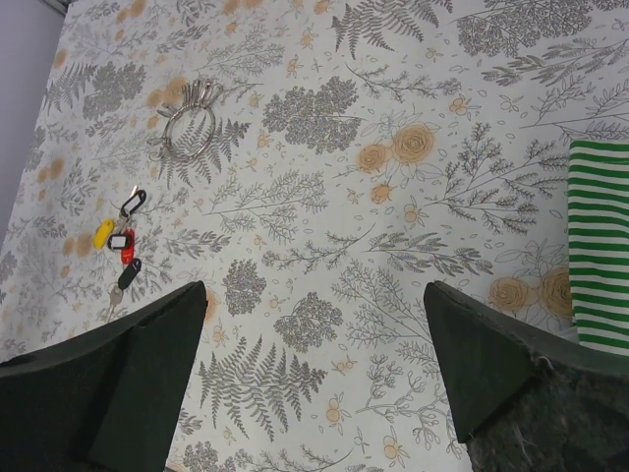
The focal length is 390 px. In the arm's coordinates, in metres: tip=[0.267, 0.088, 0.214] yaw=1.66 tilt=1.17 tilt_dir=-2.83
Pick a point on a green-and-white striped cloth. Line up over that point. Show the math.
Green-and-white striped cloth: pixel (600, 164)
Going straight down, the gripper lands at: (430, 314)
Gap right in the picture: about 0.133 m
Gap up in the picture: about 0.104 m
Picture right, in the arm's axes = (cos(yaw), sin(yaw)) = (cos(1.66), sin(1.66)) = (-0.089, 0.996)
Picture up, in the arm's axes = (-sin(yaw), cos(yaw)) = (-0.996, -0.089)
Move = gap right * picture right + gap up * picture up = 0.133 * (-0.089, 0.996) + 0.104 * (-0.996, -0.089) = (-0.115, 0.123) m
Goal = tip + move = (0.267, 0.088) + (-0.115, 0.123) = (0.152, 0.211) m
Distance to move = sqrt((-0.115)^2 + 0.123^2) = 0.168 m
Lined up before moving (within 0.02 m)? 0.168 >= 0.02, so no
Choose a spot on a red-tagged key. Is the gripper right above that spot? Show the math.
Red-tagged key: pixel (128, 253)
Going straight down, the gripper lands at: (430, 314)
Gap right in the picture: about -0.392 m
Gap up in the picture: about 0.091 m
Picture right, in the arm's axes = (cos(yaw), sin(yaw)) = (cos(1.66), sin(1.66)) = (-0.089, 0.996)
Picture up, in the arm's axes = (-sin(yaw), cos(yaw)) = (-0.996, -0.089)
Move = gap right * picture right + gap up * picture up = -0.392 * (-0.089, 0.996) + 0.091 * (-0.996, -0.089) = (-0.056, -0.399) m
Goal = tip + move = (0.267, 0.088) + (-0.056, -0.399) = (0.211, -0.311) m
Distance to move = sqrt((-0.056)^2 + (-0.399)^2) = 0.403 m
Lined up (within 0.02 m)? 0.403 >= 0.02, so no
